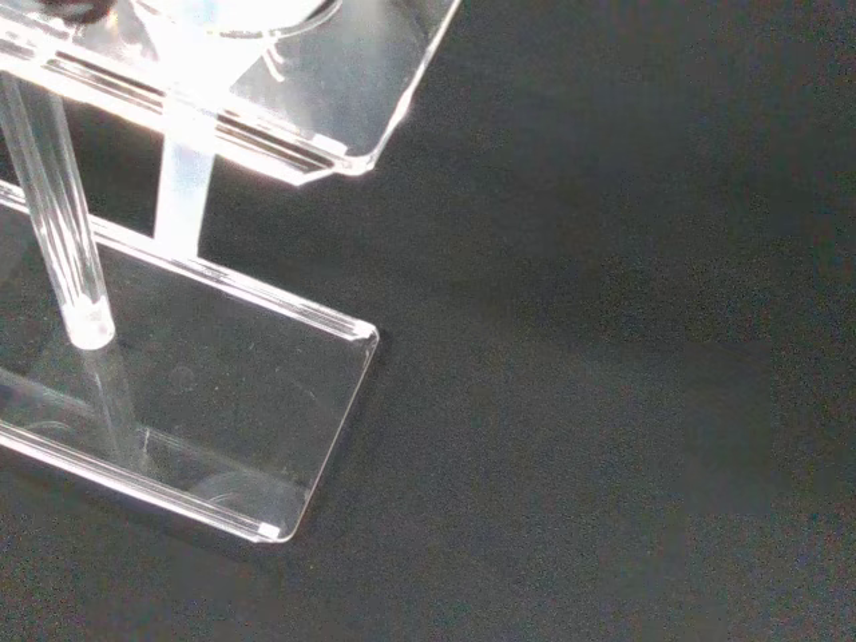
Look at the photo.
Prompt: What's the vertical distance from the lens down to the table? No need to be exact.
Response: Approximately 11 in.

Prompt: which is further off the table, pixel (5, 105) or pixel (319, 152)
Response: Pixel (319, 152).

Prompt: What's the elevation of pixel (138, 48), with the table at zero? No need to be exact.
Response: Approximately 7 in.

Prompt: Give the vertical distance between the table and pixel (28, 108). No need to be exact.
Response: Approximately 5 in.

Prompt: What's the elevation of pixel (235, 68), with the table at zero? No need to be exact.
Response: Approximately 7 in.

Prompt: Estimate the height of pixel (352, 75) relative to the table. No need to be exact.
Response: Approximately 7 in.

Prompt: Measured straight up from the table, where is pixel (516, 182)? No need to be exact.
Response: Approximately 0 in.

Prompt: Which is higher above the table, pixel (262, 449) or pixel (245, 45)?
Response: Pixel (245, 45).

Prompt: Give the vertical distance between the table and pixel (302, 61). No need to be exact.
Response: Approximately 7 in.

